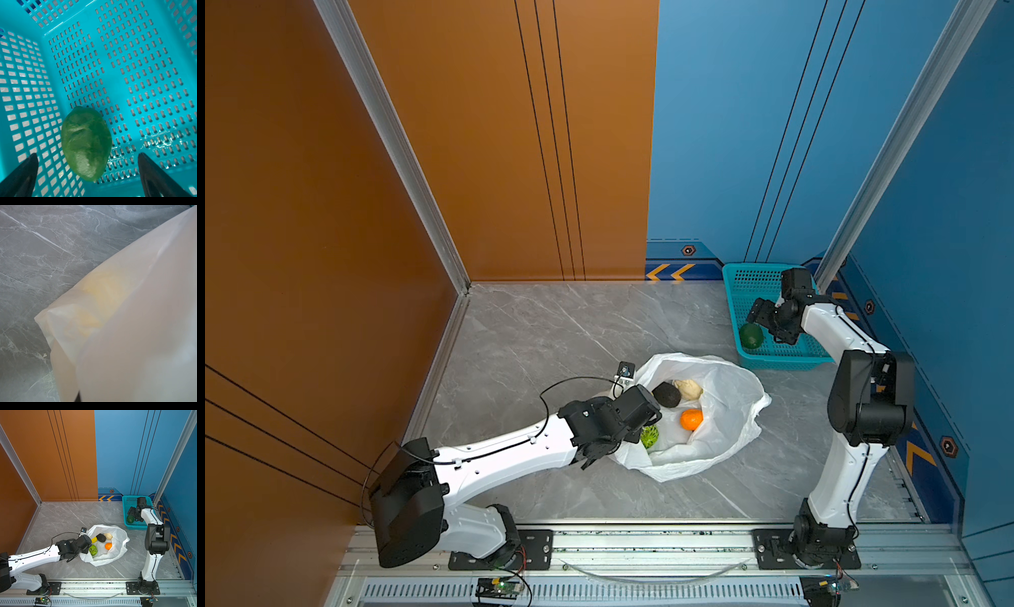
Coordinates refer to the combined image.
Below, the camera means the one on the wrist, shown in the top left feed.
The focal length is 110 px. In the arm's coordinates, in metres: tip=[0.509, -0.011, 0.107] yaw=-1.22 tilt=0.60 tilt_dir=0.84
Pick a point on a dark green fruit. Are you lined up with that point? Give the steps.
Dark green fruit: pixel (85, 143)
Where the gripper would land if it went straight down: (95, 144)
Error right in the picture ~ -0.009 m
Error up in the picture ~ 0.000 m
Picture right, in the arm's axes = (cos(yaw), sin(yaw)) = (cos(-1.22), sin(-1.22)) = (0.344, -0.939)
Picture up, in the arm's axes = (-sin(yaw), cos(yaw)) = (0.939, 0.344)
Move = error right * picture right + error up * picture up = -0.009 * (0.344, -0.939) + 0.000 * (0.939, 0.344) = (-0.003, 0.008) m
Goal = tip + move = (0.509, -0.011) + (-0.003, 0.008) = (0.506, -0.003) m
Length of the move = sqrt((-0.003)**2 + 0.008**2) = 0.009 m
Lined up (within 0.02 m)? 0.009 < 0.02, so yes
